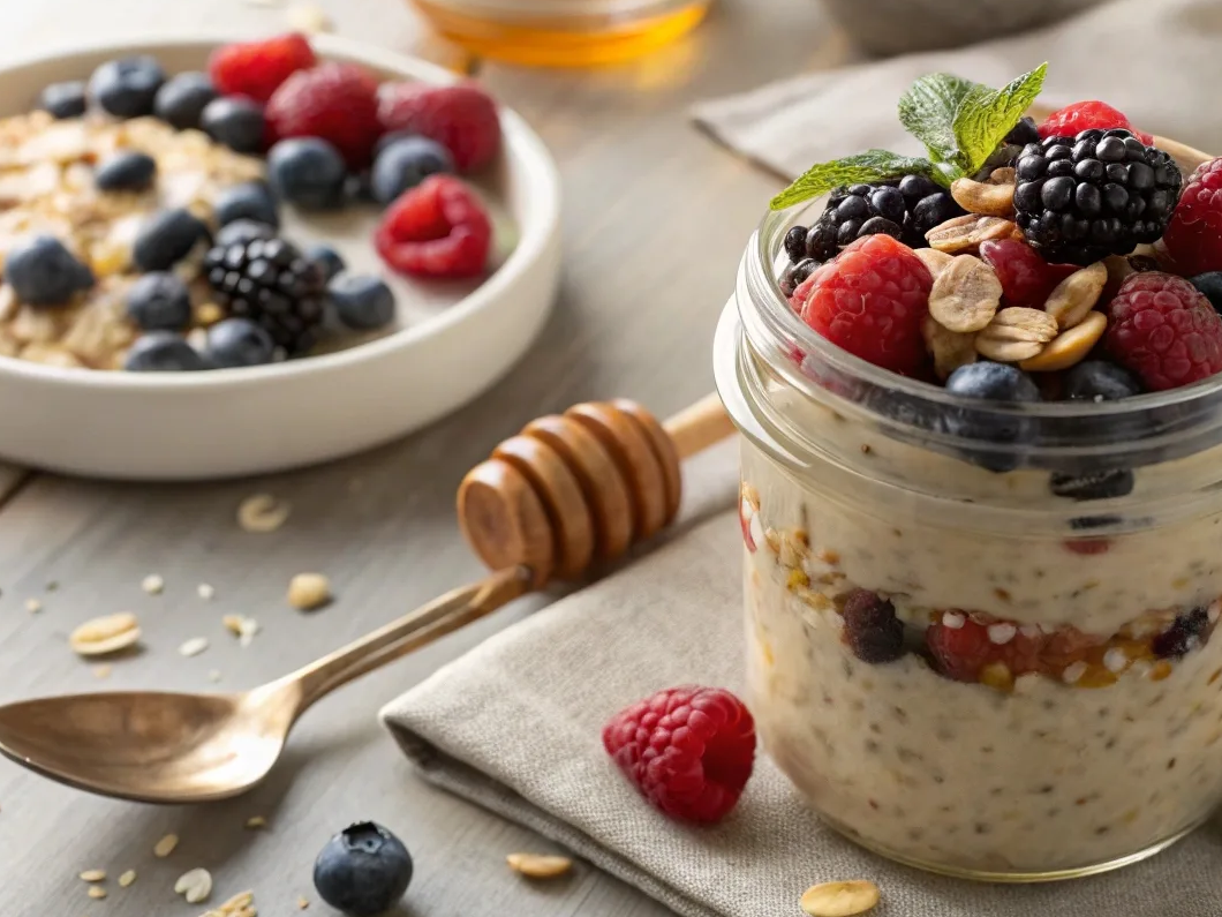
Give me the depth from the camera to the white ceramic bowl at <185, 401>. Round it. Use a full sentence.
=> Judging by eye, the white ceramic bowl at <185, 401> is 0.58 meters from the camera.
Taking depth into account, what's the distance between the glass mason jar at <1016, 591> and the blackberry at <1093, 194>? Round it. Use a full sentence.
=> distance from the glass mason jar at <1016, 591> to the blackberry at <1093, 194> is roughly 0.06 meters
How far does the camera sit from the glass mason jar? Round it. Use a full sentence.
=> The camera is separated from the glass mason jar by 0.46 meters.
